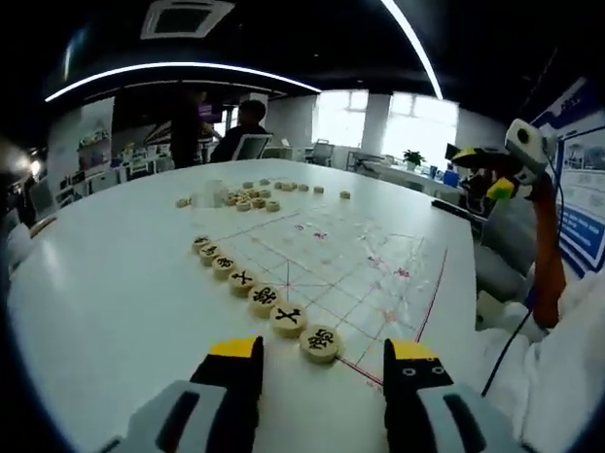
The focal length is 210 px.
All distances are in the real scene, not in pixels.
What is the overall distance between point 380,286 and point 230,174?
651 millimetres

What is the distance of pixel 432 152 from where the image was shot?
368.9 centimetres

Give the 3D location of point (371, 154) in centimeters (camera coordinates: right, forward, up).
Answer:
(165.9, 467.7, 182.7)

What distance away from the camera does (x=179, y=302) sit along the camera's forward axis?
0.479 ft

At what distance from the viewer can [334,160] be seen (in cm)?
508.7

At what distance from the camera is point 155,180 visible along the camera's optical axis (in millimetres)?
643

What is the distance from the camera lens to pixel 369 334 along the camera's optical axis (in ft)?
0.440

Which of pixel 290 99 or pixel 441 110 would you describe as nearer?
pixel 441 110

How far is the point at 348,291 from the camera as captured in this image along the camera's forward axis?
0.595 feet

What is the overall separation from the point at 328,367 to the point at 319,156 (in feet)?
15.183

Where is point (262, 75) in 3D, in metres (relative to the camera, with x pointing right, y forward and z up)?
(-1.042, 3.951, 3.713)

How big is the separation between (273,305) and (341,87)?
6.052 m

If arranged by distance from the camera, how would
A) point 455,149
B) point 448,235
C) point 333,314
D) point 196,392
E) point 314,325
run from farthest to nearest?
point 455,149
point 448,235
point 333,314
point 314,325
point 196,392

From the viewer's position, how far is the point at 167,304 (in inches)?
5.55

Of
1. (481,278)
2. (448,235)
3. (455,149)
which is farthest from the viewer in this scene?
(455,149)

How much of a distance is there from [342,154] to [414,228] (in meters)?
5.034

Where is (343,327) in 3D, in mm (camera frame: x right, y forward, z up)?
(31, 141, -76)

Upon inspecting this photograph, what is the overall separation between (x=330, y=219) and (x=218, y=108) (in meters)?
3.253

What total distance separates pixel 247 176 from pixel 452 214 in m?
0.678

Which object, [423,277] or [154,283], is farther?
[423,277]

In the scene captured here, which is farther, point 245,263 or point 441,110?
point 441,110

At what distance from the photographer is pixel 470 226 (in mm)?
446

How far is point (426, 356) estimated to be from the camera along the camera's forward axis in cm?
7.2
